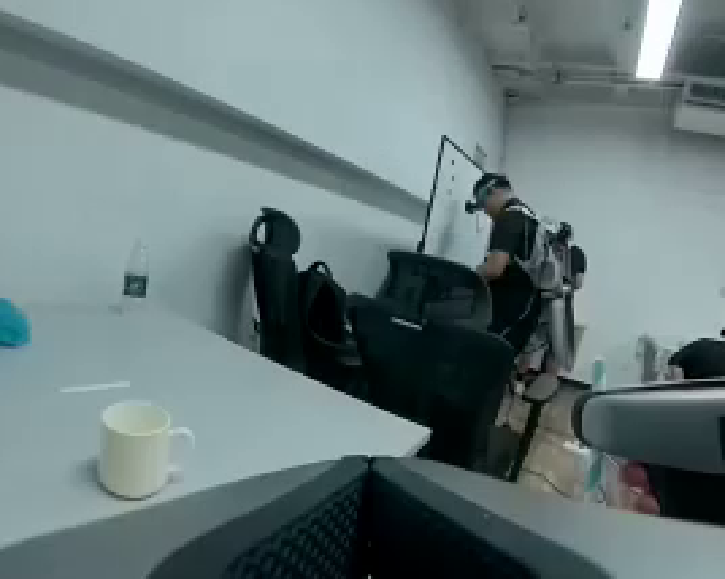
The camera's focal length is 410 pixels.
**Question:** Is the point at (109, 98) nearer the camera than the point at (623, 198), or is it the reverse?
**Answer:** the point at (109, 98)

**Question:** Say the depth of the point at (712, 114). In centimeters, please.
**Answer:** 288.6 cm

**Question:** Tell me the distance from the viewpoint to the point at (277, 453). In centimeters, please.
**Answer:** 60.0 cm

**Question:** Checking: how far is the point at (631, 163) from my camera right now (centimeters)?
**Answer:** 373.8 cm

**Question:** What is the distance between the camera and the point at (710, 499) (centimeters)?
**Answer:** 15.0 cm

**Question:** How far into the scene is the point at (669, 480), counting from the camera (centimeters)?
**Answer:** 15.3 cm

